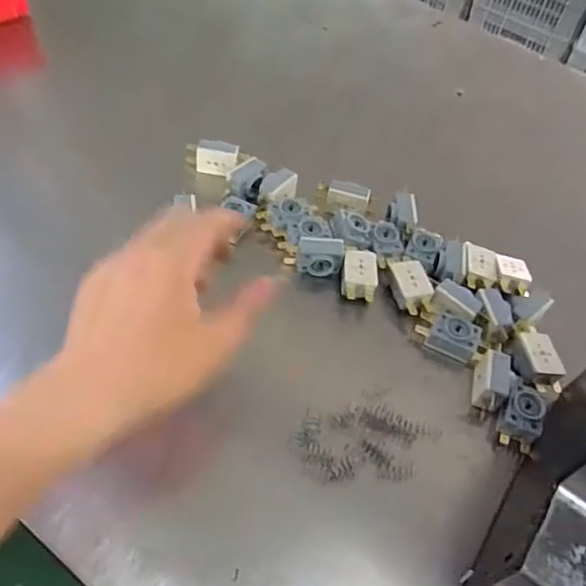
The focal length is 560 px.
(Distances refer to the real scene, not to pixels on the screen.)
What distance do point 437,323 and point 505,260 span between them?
0.342 feet

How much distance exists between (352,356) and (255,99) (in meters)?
0.572

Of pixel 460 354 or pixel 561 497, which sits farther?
pixel 460 354

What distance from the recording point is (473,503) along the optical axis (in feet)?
1.226

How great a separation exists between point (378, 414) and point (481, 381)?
84mm

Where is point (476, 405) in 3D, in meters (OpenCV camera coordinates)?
(0.136, 0.083, 0.415)

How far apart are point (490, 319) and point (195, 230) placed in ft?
0.845

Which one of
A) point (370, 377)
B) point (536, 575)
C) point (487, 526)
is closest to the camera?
point (536, 575)

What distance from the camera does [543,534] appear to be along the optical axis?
0.284 metres

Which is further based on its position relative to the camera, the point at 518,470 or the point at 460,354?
the point at 460,354

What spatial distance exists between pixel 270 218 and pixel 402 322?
0.148m

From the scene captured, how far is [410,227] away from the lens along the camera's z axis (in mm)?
507

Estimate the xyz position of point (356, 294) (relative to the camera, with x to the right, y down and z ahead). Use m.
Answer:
(0.052, 0.001, 0.455)

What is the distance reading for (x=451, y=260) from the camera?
485 millimetres

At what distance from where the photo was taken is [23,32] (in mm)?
731

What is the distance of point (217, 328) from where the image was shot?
1.067ft

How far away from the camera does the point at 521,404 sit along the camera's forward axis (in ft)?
1.339

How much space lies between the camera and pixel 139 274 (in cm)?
30.7

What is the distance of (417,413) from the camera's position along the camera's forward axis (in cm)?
40.6

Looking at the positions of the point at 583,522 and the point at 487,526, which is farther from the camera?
the point at 487,526

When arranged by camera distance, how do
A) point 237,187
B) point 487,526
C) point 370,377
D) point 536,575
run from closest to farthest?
point 536,575
point 487,526
point 370,377
point 237,187

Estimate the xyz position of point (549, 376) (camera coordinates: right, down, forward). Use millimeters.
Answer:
(193, 63, 424)
